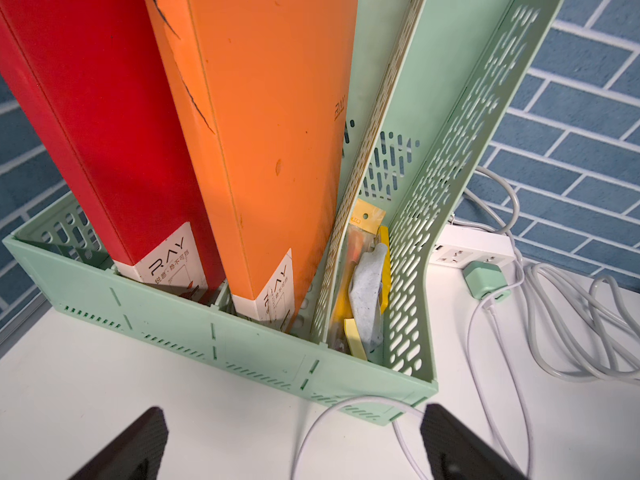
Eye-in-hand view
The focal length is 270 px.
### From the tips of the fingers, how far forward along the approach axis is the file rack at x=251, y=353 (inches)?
~3.7 inches

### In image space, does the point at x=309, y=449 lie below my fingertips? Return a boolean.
true

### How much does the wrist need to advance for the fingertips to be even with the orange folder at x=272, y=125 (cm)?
~10.9 centimeters

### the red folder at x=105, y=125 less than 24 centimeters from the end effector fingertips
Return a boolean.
true

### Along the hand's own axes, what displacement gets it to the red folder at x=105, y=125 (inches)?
left 4.0 inches / up 3.2 inches / forward 3.9 inches

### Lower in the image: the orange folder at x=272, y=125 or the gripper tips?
the gripper tips

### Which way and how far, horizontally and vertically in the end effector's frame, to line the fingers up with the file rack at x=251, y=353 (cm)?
left 3.4 centimeters / down 6.9 centimeters

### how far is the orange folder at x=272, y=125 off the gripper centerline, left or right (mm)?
left 13 millimeters

